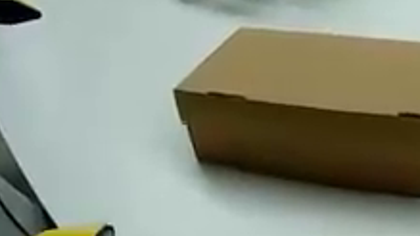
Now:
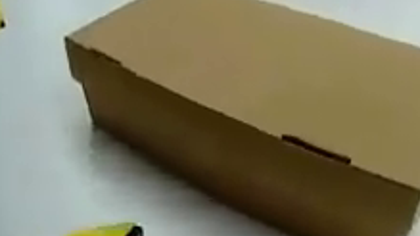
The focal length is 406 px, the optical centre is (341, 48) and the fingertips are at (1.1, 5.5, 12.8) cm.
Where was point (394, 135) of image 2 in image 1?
out of view
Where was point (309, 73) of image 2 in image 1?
[386, 75]
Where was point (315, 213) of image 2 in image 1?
[411, 170]
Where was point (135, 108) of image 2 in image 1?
[247, 131]
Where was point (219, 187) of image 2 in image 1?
[324, 174]
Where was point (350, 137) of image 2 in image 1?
out of view
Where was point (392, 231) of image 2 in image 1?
out of view
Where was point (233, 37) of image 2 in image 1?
[316, 62]
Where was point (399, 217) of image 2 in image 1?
out of view
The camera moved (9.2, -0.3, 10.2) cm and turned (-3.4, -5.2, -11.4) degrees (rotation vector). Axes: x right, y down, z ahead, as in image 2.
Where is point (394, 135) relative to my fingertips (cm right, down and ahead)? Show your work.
Match in image 1: out of view, so can't triangulate
Estimated depth ≈ 22.7 cm
Right of the camera = (x - centre x) × depth / focal length = (394 - 341) × 22.7 / 406 = 3.0 cm
Down from the camera = (y - centre y) × depth / focal length = (135 - 48) × 22.7 / 406 = 4.9 cm
From the fingertips = (right, down, depth) - fingertips = (3.0, 4.9, 22.7) - (1.1, 5.5, 12.8) = (1.9, -0.6, 9.9) cm
Between the fingers? no
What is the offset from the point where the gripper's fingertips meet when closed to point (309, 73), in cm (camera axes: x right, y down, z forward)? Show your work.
Match in image 1: (386, 75)
Lens distortion: small
With the camera's turn undone = (386, 75) rotated by (3.4, 5.2, 11.4) degrees = (419, 63)
Disparity in x = 419 - 309 = 110 px
Pixels from centre = 419 - 341 = 78 px
Depth = (focal length × move right - pixels from centre × move ahead) / disparity = (406 × 9.2 - 78 × 10.2) / 110 = (3735.2 - 795.6) / 110 = 2939.6 / 110 = 26.7 cm
Right of the camera = (x - centre x) × depth / focal length = (309 - 341) × 26.7 / 406 = -2.1 cm
Down from the camera = (y - centre y) × depth / focal length = (73 - 48) × 26.7 / 406 = 1.6 cm
From the fingertips = (right, down, depth) - fingertips = (-2.1, 1.6, 26.7) - (1.1, 5.5, 12.8) = (-3.2, -3.9, 13.9) cm
Between the fingers? no
